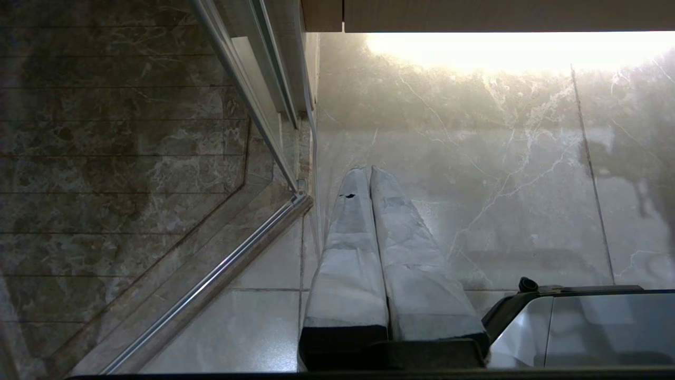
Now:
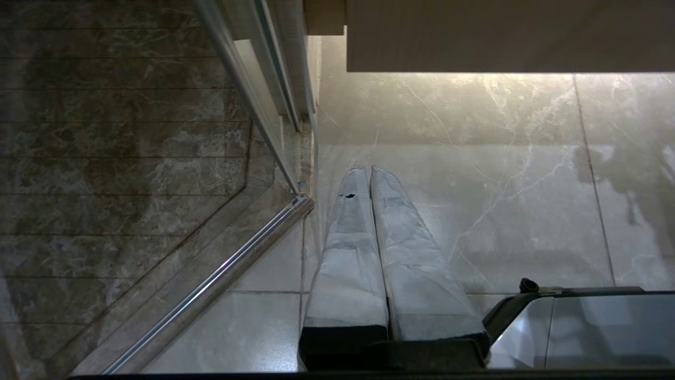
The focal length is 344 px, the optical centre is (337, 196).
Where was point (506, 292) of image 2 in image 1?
[505, 289]
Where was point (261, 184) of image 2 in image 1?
[260, 182]
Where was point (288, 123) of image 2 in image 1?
[287, 121]
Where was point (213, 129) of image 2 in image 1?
[211, 127]
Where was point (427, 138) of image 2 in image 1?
[426, 135]
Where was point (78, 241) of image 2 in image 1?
[77, 239]
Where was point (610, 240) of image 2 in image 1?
[609, 237]
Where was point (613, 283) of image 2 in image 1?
[612, 279]
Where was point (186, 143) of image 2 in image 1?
[185, 141]
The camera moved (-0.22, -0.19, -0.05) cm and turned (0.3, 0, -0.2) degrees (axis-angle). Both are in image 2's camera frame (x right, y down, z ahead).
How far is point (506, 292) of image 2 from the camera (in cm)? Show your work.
Match in image 1: (505, 289)
Lens distortion: small
Corrected for the turn = (505, 289) rotated by (-0.3, 0, 0.2) degrees = (505, 292)
Shift in x = 505 - 506 = -1 px, too small to triangulate
Depth by eye: about 63.8 cm
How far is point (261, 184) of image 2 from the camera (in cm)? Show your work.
Match in image 1: (260, 182)
Lens distortion: small
Corrected for the turn = (260, 182) rotated by (-0.3, 0, 0.2) degrees = (260, 184)
Shift in x = 260 - 261 = -1 px, too small to triangulate
Depth by eye: about 67.5 cm
